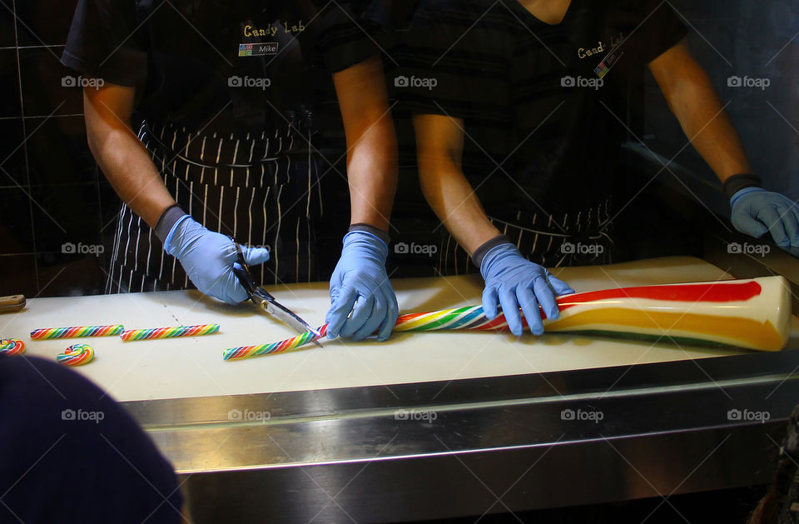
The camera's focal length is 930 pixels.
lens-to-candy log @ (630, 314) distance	1.39 meters
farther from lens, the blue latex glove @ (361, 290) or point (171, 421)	The blue latex glove @ (361, 290)
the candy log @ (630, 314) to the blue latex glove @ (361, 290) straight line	0.41 meters
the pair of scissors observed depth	1.49 meters
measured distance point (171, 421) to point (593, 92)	0.82 meters
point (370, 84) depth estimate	1.42 meters
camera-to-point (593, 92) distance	1.48 meters
